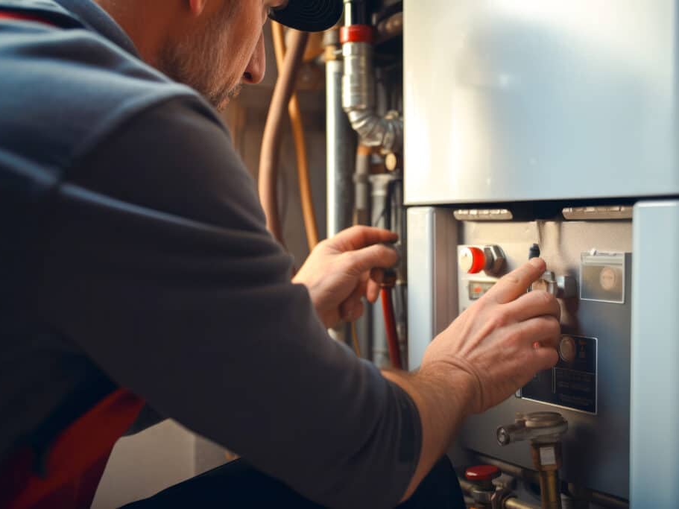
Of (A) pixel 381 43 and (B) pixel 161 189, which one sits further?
(A) pixel 381 43

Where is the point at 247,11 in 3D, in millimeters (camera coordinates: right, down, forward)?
(-104, -274, 813)

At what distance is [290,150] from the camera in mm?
1681

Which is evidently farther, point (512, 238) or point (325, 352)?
point (512, 238)

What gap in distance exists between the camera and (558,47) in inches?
31.6

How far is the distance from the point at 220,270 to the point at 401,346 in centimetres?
90

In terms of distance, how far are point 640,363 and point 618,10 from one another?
37 cm

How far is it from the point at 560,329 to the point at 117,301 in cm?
56

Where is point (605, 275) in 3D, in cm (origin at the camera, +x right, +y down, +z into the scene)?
(30, 2, 82)

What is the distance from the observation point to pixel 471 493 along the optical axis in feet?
3.27

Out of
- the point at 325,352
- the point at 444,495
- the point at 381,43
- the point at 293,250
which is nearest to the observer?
the point at 325,352

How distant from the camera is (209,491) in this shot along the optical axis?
2.70 feet

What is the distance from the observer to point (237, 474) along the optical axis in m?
0.87

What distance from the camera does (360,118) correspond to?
1230 mm

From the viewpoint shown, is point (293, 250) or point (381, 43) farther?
point (293, 250)

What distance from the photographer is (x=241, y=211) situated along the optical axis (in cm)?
55

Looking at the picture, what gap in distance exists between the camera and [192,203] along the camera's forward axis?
520 millimetres

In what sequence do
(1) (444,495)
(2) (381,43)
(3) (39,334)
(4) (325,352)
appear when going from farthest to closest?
(2) (381,43) → (1) (444,495) → (4) (325,352) → (3) (39,334)

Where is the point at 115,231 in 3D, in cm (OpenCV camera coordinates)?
(-15, -2, 48)

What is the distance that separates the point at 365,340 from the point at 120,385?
39.2 inches

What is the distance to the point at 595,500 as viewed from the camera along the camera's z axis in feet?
2.87

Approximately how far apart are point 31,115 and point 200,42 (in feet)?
1.15

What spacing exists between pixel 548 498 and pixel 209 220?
566 millimetres
